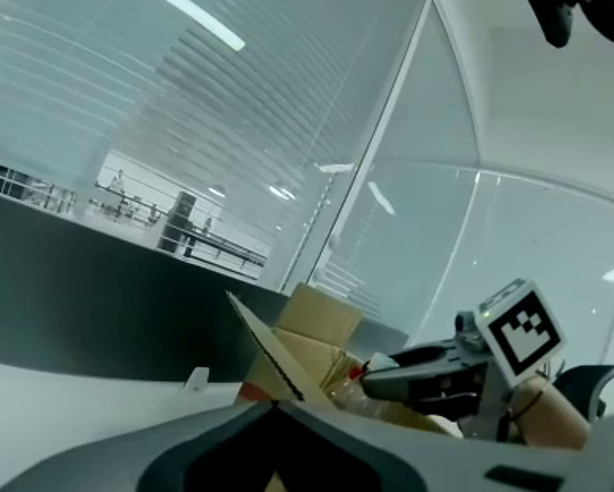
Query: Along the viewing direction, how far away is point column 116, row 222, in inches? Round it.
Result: 13 inches
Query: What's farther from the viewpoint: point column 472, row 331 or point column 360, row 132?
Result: Point column 360, row 132
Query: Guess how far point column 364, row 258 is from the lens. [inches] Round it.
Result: 31 inches
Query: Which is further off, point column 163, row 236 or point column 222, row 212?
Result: Point column 222, row 212
